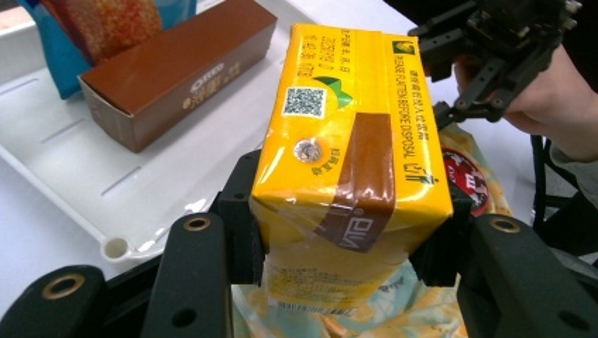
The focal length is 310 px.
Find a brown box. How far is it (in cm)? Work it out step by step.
Pixel: (175, 66)
Edges: (159, 34), (209, 98)
Size in pixels = √((209 − 159)² + (98 − 34)²) = 81 px
True size ≈ 6.7 cm
Depth = focal length × true size ÷ size in pixels = 310 × 6.7 ÷ 81 = 25.6 cm
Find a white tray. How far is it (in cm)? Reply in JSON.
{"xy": [85, 162], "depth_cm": 23.7}
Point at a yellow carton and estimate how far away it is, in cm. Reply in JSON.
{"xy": [353, 154], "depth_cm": 7.1}
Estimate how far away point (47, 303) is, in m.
0.05
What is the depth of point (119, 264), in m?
0.20
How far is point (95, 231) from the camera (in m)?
0.18
